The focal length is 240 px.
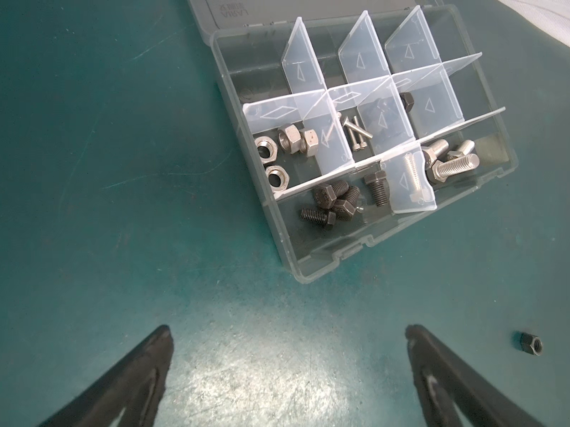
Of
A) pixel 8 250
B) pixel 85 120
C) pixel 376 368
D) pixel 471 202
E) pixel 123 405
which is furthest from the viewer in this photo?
pixel 471 202

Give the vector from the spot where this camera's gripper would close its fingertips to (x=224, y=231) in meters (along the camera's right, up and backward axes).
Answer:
(-0.054, 0.034, -0.117)

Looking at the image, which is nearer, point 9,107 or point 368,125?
point 9,107

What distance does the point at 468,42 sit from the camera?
27.0 centimetres

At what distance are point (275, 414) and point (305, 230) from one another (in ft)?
0.49

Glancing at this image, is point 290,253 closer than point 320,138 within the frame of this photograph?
Yes

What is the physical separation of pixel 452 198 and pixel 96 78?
33.5 centimetres

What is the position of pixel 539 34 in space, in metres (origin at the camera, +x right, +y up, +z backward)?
(0.443, 0.290, -0.401)

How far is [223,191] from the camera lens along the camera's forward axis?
21.6 cm

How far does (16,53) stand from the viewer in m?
0.18

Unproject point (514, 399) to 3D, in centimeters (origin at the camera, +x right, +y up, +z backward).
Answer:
(27.1, -20.5, -28.4)

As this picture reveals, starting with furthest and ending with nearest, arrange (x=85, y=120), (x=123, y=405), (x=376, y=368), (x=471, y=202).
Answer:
(x=471, y=202) → (x=376, y=368) → (x=85, y=120) → (x=123, y=405)

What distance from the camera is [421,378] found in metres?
0.09

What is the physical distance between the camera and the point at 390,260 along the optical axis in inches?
10.15

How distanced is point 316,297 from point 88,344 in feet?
0.59

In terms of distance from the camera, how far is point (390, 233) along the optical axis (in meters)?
0.21

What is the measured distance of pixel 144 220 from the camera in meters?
0.20

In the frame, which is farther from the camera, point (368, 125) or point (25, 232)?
point (368, 125)

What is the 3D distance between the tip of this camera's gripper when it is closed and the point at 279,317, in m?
0.13

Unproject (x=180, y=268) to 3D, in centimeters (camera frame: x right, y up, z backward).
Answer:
(-8.6, -4.2, -19.9)

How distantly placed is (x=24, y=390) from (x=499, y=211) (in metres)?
0.50

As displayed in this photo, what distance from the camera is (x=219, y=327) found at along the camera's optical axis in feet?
0.67

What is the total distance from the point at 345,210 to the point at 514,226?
274mm

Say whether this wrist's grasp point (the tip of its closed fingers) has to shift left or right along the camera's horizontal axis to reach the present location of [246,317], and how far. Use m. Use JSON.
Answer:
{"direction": "left", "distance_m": 0.034}

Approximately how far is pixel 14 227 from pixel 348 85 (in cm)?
27.1

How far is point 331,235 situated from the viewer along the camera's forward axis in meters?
0.24

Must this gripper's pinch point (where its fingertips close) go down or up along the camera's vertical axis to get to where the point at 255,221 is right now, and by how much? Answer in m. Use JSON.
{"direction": "up", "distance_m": 0.041}
